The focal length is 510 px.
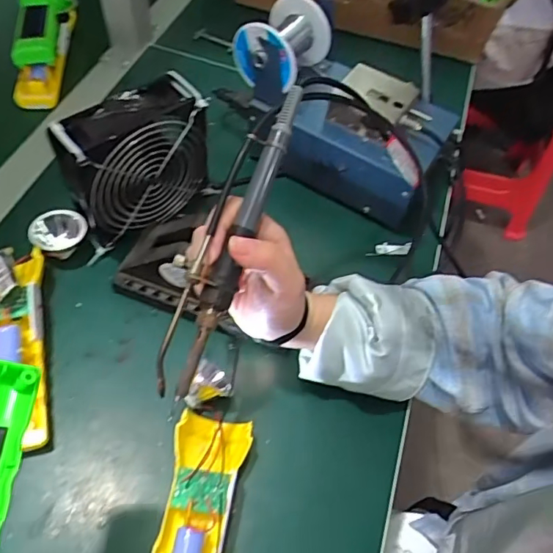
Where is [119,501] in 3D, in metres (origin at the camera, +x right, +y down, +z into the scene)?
(-0.110, 0.157, 0.355)

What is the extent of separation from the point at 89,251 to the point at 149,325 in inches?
3.58

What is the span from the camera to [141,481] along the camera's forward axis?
1.184ft

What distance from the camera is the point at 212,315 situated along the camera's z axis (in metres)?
0.301

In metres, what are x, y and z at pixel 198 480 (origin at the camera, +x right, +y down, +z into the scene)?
(-0.052, 0.137, 0.341)

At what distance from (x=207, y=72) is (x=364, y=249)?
0.327m

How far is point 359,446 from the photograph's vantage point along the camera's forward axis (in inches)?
15.38

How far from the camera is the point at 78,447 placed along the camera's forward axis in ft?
1.205

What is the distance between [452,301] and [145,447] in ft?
0.844

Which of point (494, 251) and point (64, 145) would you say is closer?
point (64, 145)

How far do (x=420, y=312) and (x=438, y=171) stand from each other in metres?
0.206

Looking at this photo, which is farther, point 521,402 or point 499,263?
point 499,263

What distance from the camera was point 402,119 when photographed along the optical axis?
47.0 centimetres

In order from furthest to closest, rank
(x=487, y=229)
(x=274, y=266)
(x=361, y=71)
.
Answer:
(x=487, y=229) → (x=361, y=71) → (x=274, y=266)

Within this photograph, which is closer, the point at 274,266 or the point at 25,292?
the point at 274,266

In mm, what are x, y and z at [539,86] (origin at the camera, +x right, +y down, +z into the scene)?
(560, -404, 1080)

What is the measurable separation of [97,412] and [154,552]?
0.112m

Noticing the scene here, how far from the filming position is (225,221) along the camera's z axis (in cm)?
30.6

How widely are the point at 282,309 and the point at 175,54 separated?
0.449m

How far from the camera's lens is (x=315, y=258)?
1.606ft

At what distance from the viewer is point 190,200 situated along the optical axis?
495 millimetres

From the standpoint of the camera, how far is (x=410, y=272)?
496mm

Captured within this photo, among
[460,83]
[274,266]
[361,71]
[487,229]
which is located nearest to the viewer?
[274,266]
